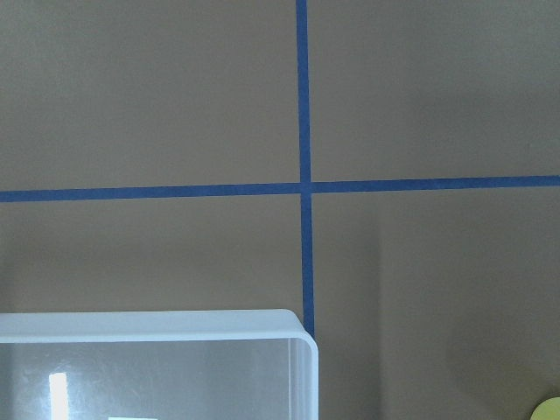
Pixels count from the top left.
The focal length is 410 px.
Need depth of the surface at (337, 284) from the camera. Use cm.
Roughly 38 centimeters

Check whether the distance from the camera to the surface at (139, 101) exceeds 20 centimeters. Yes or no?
Yes

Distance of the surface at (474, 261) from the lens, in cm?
Roughly 38 centimeters

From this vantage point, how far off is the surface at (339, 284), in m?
Roughly 0.38 meters

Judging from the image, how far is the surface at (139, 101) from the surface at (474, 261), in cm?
Roughly 35 centimeters

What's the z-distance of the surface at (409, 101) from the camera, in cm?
Roughly 39 centimeters

